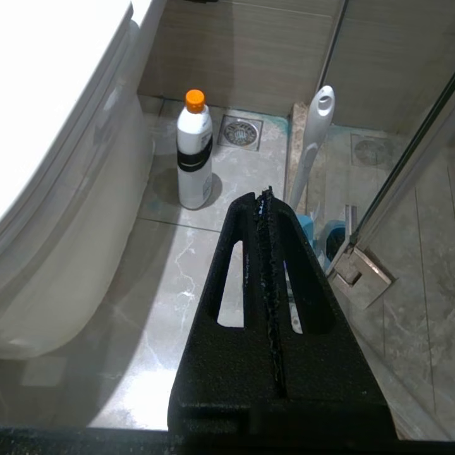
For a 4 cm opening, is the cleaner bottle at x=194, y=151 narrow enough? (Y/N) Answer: N
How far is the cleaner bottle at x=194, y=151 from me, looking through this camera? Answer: about 0.703 m
